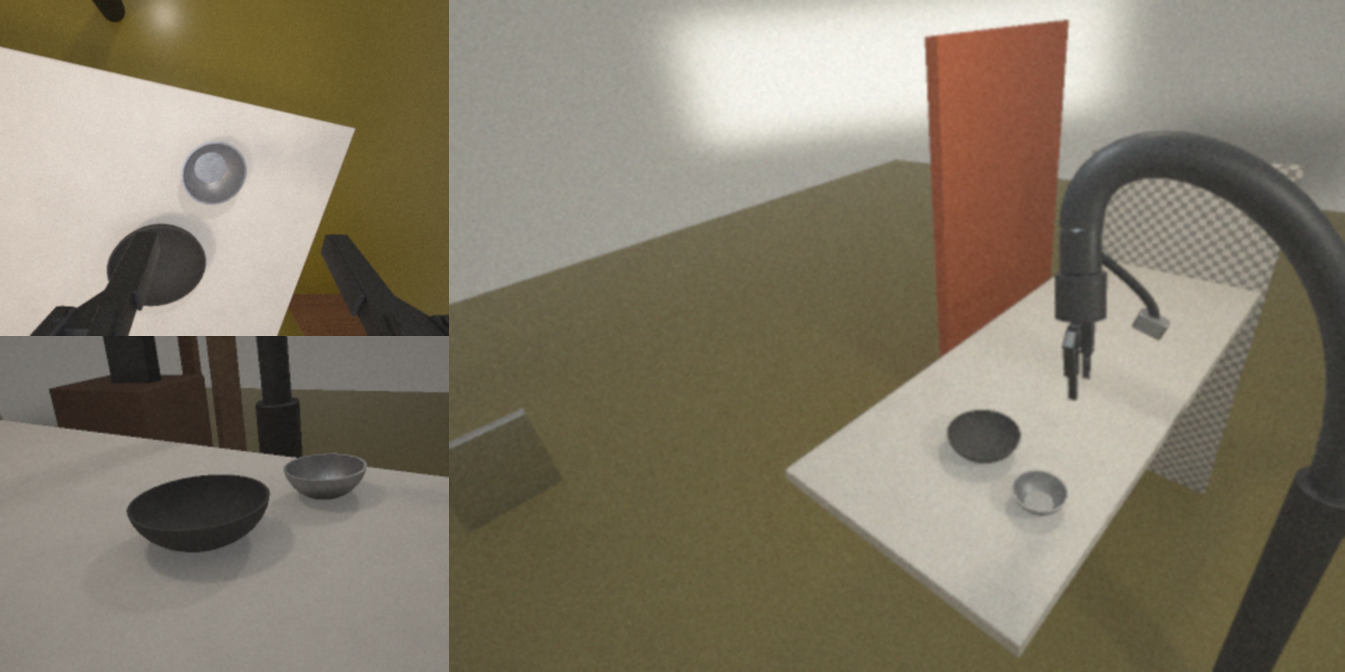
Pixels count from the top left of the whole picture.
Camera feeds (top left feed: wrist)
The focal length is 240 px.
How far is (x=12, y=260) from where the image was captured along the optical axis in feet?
1.042

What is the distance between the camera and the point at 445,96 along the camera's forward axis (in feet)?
4.722

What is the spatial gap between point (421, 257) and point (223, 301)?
2.094 m

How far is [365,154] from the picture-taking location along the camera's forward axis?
142.3 centimetres

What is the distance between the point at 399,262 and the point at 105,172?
2.200 meters

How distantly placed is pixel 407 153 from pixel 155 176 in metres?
1.686

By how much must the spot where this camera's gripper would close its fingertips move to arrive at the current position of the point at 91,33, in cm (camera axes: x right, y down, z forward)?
(-53.1, -56.6, 78.0)

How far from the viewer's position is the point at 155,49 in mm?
972

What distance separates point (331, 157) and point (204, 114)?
0.226 m

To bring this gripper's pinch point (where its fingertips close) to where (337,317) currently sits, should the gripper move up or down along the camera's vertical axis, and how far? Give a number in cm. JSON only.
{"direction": "down", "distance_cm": 91.3}

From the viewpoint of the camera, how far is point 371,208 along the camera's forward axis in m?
1.574

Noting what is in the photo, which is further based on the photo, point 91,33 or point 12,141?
point 91,33

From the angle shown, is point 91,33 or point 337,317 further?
point 337,317

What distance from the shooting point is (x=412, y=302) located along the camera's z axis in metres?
2.027

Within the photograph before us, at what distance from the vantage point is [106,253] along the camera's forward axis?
1.151 ft

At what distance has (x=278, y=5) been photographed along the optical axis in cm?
104.6

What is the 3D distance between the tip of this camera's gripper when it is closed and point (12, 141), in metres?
0.318

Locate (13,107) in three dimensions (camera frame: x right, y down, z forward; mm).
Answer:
(-249, -71, 264)

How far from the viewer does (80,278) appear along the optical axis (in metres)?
0.353

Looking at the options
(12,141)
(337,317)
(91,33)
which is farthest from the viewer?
(337,317)

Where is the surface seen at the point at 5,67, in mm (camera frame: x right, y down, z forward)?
(-246, -113, 251)

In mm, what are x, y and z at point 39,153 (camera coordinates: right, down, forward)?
(-234, -18, 286)

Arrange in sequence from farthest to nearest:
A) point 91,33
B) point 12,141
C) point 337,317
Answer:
point 337,317, point 91,33, point 12,141

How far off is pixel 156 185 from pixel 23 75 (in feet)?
0.669

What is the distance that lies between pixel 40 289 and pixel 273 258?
381 mm
